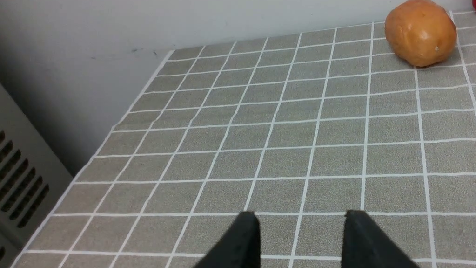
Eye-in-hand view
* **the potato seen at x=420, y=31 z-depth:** 40.2 centimeters
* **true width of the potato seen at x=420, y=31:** 6.2 centimeters
